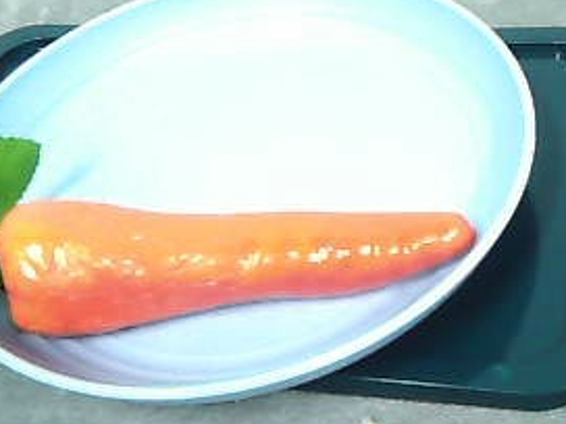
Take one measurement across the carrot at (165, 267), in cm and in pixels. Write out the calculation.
Real span ~ 12.4 cm
Endpoints: (1, 267), (433, 267)
Span in the image = 433 - 1 = 432 px
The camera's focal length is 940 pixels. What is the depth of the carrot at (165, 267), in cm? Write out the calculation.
Distance = focal length * real span / span in the image = 940 * 12.4 / 432 = 27.0 cm
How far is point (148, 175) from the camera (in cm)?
33.9
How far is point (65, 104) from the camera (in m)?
0.354
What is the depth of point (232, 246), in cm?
27.2
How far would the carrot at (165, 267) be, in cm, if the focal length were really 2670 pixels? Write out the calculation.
Distance = focal length * real span / span in the image = 2670 * 12.4 / 432 = 76.6 cm
